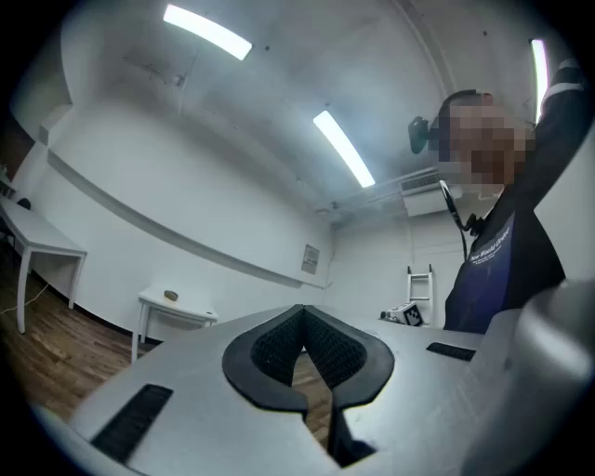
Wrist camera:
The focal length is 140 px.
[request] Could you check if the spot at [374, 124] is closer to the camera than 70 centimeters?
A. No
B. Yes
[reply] A
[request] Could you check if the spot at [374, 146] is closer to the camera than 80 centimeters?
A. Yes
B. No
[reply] B
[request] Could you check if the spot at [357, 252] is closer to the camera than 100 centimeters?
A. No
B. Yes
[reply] A
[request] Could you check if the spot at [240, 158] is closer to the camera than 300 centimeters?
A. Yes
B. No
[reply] A
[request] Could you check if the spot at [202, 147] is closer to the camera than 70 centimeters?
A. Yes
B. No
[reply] B
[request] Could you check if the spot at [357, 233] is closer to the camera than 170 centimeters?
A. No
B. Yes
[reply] A
